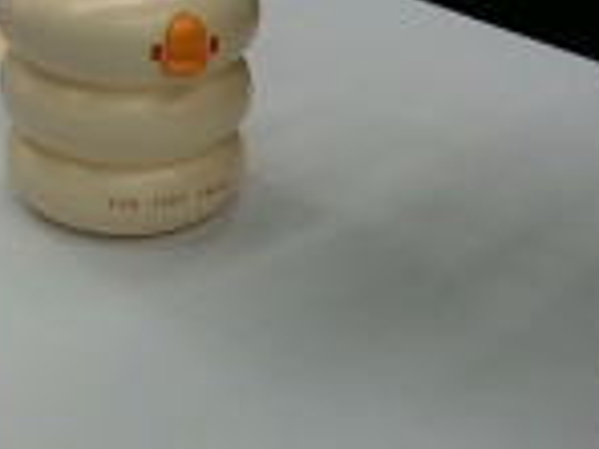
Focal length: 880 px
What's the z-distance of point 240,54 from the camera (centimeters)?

34.1

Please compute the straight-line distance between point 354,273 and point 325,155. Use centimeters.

10.0

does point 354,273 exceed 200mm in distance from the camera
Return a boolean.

true

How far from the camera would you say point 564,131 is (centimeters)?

49.7

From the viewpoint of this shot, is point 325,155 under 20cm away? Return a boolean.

false

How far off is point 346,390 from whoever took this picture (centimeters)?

29.8

